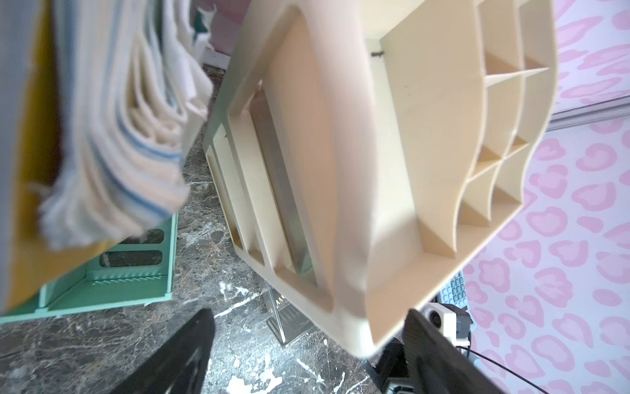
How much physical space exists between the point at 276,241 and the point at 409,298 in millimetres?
96

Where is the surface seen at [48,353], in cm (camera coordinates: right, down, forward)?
(-26.6, 15.1, 22.5)

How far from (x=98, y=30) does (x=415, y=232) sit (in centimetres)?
16.9

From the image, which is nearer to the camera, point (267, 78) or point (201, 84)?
point (201, 84)

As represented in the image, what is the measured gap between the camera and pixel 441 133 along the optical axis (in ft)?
0.42

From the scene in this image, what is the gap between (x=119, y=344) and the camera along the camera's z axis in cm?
25.3

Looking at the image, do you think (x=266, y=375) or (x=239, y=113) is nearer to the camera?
(x=239, y=113)

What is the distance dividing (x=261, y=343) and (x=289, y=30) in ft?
1.23

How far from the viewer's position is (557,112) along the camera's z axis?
20.55 inches

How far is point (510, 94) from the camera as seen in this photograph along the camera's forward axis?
0.444 feet

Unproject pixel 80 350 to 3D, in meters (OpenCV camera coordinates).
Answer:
(-0.245, 0.155, 0.237)

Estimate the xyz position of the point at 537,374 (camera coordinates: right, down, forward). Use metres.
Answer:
(0.601, 0.434, 0.573)

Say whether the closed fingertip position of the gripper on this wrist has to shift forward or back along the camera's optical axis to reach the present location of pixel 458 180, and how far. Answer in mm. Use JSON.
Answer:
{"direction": "forward", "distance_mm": 31}

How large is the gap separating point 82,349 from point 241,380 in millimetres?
193

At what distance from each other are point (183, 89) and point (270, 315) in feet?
1.15

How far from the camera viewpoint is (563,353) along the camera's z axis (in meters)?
0.54

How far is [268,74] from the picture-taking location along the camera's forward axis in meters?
0.11

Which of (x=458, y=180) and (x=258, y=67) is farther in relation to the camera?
(x=458, y=180)

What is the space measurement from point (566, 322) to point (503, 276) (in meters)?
0.14

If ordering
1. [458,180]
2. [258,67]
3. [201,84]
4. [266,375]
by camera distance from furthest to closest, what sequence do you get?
[266,375], [458,180], [258,67], [201,84]

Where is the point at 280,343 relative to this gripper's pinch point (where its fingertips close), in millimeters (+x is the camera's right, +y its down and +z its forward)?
(-41, 159, 239)

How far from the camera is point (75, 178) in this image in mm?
45

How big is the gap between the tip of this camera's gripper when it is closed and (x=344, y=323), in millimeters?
17

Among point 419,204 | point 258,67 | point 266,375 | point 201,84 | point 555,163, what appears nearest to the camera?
point 201,84

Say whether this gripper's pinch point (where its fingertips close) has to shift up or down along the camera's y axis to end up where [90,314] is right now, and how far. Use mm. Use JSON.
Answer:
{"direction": "down", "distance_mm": 71}

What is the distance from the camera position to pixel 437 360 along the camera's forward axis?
71 mm

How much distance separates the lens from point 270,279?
18.3cm
